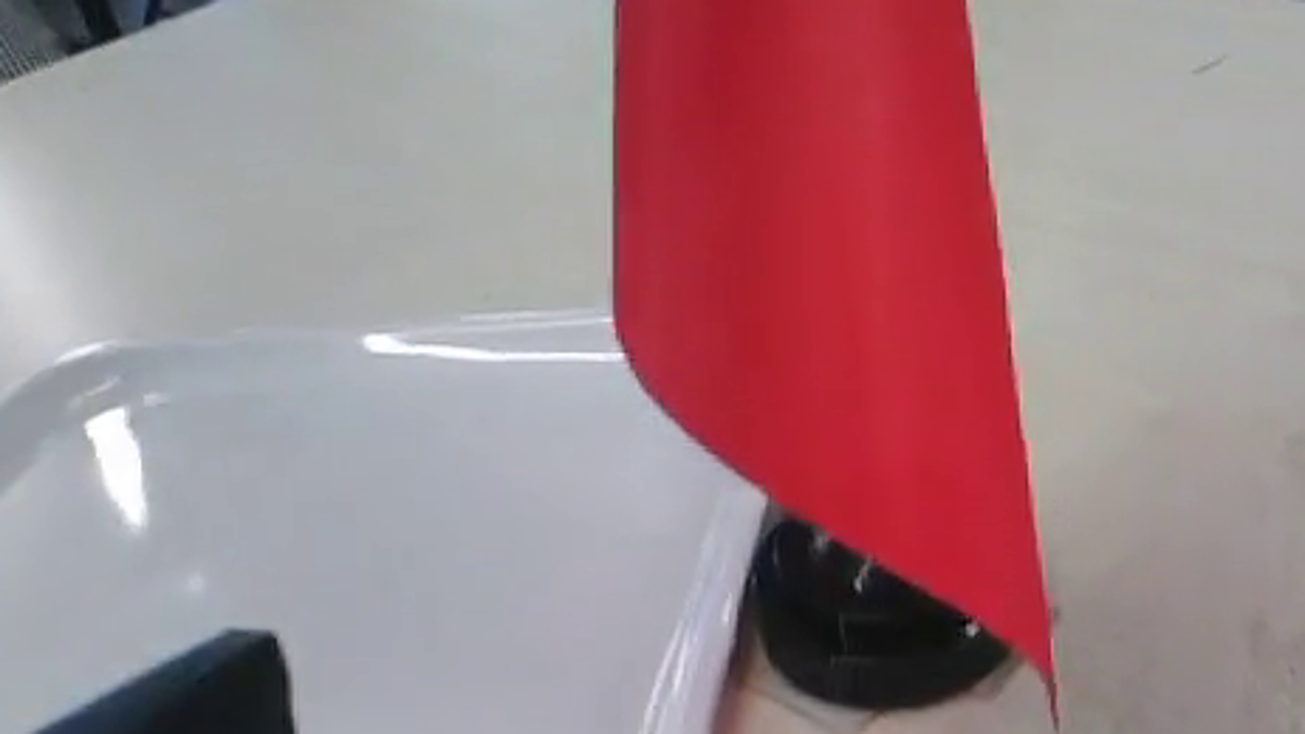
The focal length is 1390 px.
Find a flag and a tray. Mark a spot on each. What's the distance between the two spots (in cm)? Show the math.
Flag: pixel (809, 204), depth ~ 19.0 cm
Tray: pixel (346, 599), depth ~ 37.1 cm
Gap in the image plane ~ 14.7 cm
Depth gap = 37.1 - 19.0 = 18.1 cm
Distance = sqrt(gap in the image plane**2 + depth gap**2) = sqrt(14.7**2 + 18.1**2) = 23.3 cm
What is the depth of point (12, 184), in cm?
65.6
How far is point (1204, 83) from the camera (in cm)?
56.1
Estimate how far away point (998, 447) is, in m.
0.205
